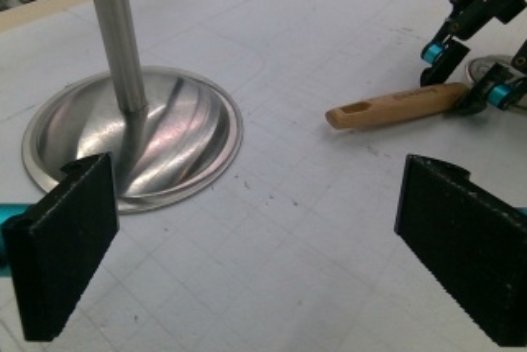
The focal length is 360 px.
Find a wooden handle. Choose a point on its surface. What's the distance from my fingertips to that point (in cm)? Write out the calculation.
Where the fingertips would meet: pixel (252, 178), depth ≈ 11.4 cm
Wooden handle: pixel (404, 106), depth ≈ 25.0 cm
Forward = object depth − fingertip depth = 25.0 − 11.4 = 13.6 cm
Right of the fingertips ≈ 11.9 cm
Down from the fingertips ≈ -4.2 cm
Distance = √(forward² + right² + down²) = √(13.6² + 11.9² + (-4.2)²) = 18.6 cm
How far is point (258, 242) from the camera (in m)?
0.190
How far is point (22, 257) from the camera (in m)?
0.065
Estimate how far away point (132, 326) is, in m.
0.159
